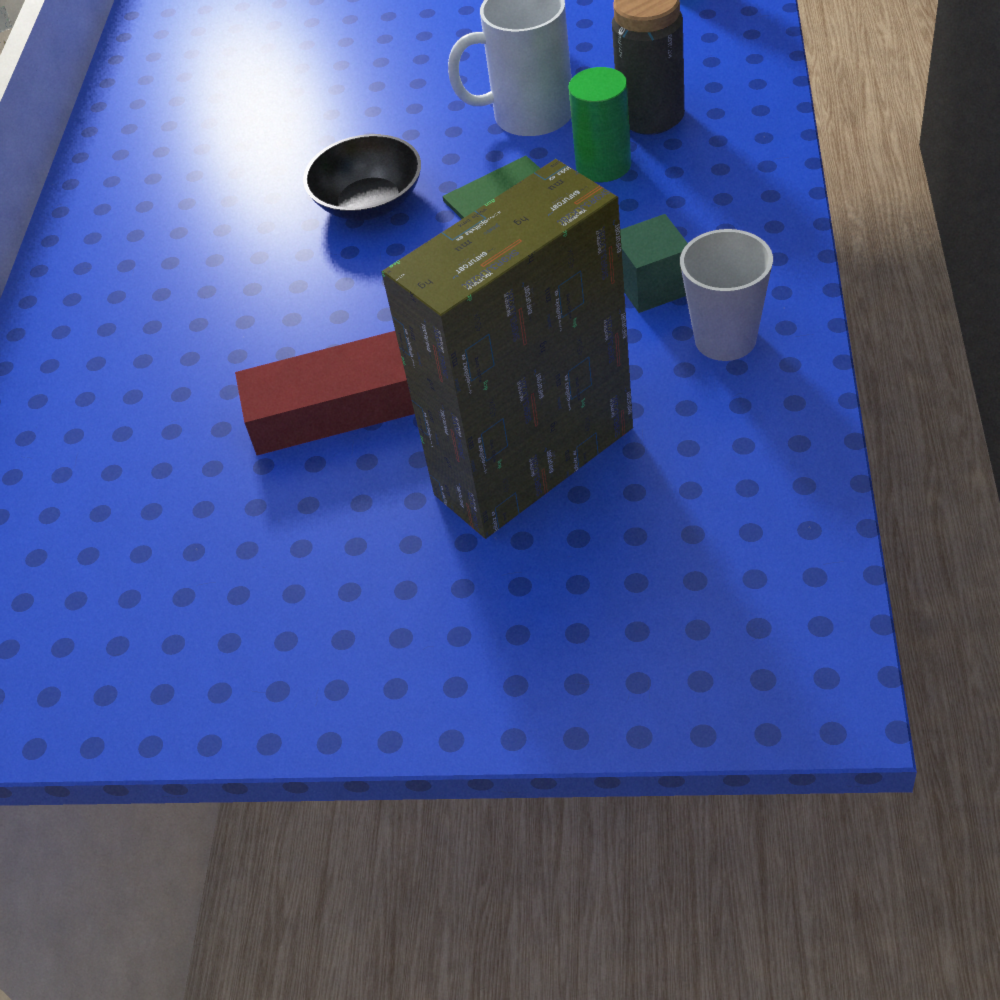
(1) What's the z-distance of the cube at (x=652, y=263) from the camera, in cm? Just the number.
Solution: 112.4
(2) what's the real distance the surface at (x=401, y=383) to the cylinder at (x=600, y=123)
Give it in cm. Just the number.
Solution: 30.9
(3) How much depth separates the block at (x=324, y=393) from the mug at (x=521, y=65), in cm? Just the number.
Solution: 17.6
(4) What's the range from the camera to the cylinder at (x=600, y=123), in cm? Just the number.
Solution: 121.8
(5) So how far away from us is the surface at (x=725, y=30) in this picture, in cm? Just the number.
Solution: 139.1
